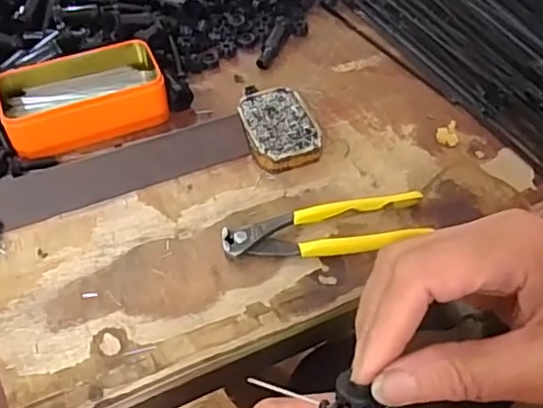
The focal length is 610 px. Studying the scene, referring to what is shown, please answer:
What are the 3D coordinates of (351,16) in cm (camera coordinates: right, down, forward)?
(8.8, -20.8, 67.0)

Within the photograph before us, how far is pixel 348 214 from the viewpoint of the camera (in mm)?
493

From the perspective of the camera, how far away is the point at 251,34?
0.644 meters

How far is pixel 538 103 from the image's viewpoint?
556 mm

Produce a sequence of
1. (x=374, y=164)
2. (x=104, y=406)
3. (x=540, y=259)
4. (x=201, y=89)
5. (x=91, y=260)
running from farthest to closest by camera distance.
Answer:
(x=201, y=89), (x=374, y=164), (x=91, y=260), (x=104, y=406), (x=540, y=259)

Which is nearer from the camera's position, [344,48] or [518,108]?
[518,108]

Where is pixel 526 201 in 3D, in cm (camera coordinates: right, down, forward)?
(20.9, -0.2, 49.8)

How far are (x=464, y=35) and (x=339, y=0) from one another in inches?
5.88

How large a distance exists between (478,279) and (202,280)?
28.2 cm

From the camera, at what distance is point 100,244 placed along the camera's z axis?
0.485m

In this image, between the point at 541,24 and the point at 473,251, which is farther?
the point at 541,24

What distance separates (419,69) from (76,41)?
0.344m

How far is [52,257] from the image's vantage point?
47.7 centimetres

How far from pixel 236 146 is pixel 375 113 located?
0.459 feet

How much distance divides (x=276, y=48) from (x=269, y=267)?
263mm

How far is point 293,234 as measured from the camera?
1.615ft

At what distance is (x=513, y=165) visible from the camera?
0.530 meters

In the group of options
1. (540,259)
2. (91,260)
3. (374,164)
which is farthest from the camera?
(374,164)

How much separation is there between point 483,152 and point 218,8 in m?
0.315

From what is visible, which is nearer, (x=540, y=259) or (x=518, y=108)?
(x=540, y=259)

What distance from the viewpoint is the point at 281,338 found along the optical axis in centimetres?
44.0

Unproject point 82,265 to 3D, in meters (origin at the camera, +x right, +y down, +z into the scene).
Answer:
(-0.146, 0.048, 0.473)

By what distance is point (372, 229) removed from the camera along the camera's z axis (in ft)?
1.620
